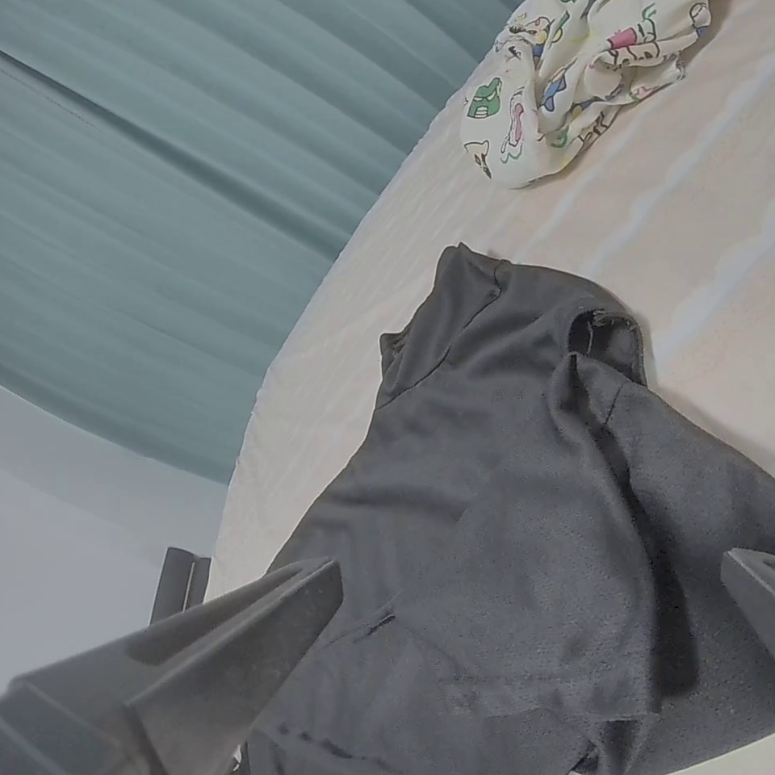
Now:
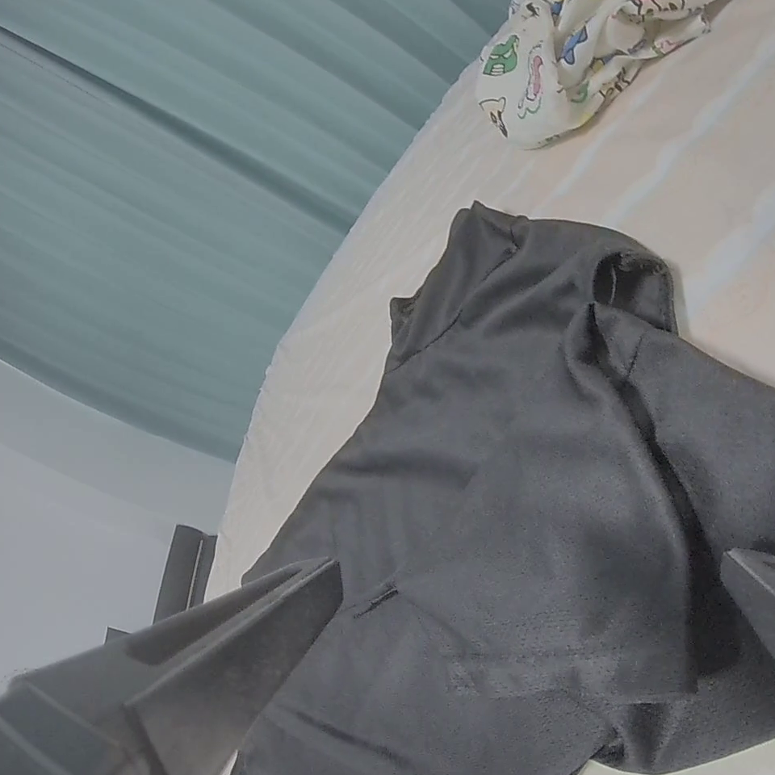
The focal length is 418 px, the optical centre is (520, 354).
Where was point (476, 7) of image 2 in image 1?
[463, 32]
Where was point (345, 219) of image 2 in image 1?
[335, 245]
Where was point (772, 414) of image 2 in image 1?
[725, 469]
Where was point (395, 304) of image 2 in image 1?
[385, 340]
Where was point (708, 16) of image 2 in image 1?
[682, 62]
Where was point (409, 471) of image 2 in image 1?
[402, 506]
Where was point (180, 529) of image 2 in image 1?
[171, 552]
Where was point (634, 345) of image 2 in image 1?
[611, 395]
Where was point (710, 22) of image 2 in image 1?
[684, 67]
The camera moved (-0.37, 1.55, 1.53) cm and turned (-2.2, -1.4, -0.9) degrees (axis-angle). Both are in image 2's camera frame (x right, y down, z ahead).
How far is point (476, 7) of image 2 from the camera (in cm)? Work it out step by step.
In image 1: (463, 32)
Lens distortion: too large to triangulate
Estimated depth ≈ 114.6 cm
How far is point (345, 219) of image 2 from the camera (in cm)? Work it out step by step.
In image 1: (335, 245)
Lens distortion: too large to triangulate
Estimated depth ≈ 151.3 cm
